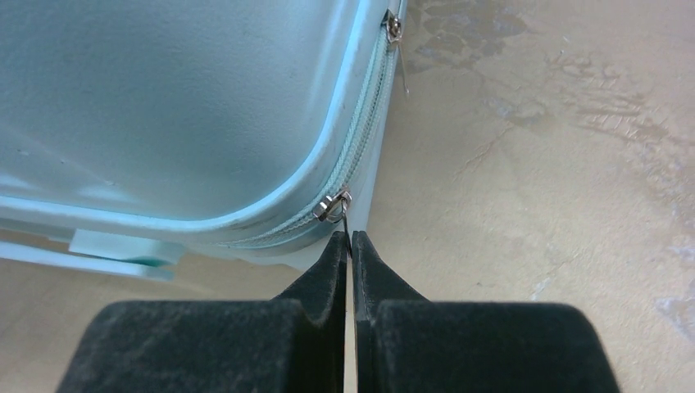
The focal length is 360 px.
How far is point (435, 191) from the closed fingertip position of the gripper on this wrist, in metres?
0.12

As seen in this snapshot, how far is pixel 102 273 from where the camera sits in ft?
0.85

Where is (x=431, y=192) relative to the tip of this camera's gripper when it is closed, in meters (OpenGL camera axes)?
(0.055, 0.022, -0.099)

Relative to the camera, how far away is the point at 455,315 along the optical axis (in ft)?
0.11

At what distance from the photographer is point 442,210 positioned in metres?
0.24

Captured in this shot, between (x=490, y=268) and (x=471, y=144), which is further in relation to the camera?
(x=471, y=144)

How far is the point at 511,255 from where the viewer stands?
0.23 m

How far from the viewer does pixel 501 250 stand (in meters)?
0.23

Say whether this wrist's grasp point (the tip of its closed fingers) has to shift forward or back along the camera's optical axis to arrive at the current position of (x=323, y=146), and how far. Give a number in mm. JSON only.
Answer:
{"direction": "back", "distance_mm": 34}

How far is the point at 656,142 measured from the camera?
0.791ft

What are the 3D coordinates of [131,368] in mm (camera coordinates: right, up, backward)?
(-19, -14, -31)

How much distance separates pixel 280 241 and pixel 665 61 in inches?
12.24

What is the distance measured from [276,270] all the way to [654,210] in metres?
0.25

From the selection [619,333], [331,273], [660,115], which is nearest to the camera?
[331,273]

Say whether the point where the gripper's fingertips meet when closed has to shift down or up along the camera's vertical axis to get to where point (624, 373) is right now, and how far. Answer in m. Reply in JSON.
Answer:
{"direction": "down", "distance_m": 0.083}

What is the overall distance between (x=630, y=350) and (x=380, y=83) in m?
0.21

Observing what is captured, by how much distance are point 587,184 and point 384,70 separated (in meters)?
0.18

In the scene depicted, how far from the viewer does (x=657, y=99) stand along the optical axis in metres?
0.25

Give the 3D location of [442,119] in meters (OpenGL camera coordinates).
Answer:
(0.066, 0.062, -0.265)

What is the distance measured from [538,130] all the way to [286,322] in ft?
0.88

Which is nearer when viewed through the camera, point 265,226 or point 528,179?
point 265,226

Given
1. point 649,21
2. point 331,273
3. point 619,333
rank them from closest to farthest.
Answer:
point 331,273, point 619,333, point 649,21

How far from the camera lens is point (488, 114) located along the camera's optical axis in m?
0.26

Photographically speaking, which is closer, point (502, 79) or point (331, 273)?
point (331, 273)

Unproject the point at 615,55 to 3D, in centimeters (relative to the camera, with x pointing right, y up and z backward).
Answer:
(19.7, 11.1, -26.6)

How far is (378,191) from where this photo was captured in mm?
253
